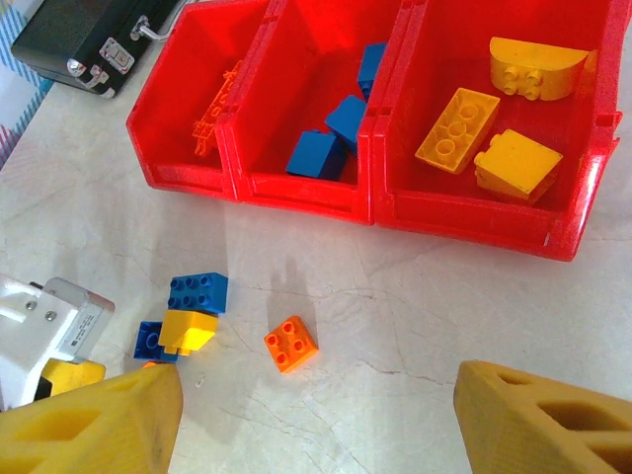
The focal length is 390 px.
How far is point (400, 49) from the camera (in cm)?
25.3
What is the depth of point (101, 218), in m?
0.450
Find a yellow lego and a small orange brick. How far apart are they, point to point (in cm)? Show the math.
Yellow lego: pixel (448, 148), depth ≈ 27.8 cm
Small orange brick: pixel (290, 345), depth ≈ 28.7 cm
Gap across the image ≈ 18.3 cm
Depth gap = 28.7 - 27.8 = 0.9 cm
Total distance = sqrt(gap across the image^2 + depth gap^2) = sqrt(18.3^2 + 0.9^2) = 18.3 cm
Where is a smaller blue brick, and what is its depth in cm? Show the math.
Position in the image: (202, 291)
Opposite edges: (171, 289), (226, 294)
Apparent size = sqrt((226 - 171)^2 + (294 - 289)^2) = 55 px
True size ≈ 4.9 cm
Depth = focal length * true size / apparent size = 390 * 4.9 / 55 = 34.7 cm
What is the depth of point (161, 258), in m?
0.388
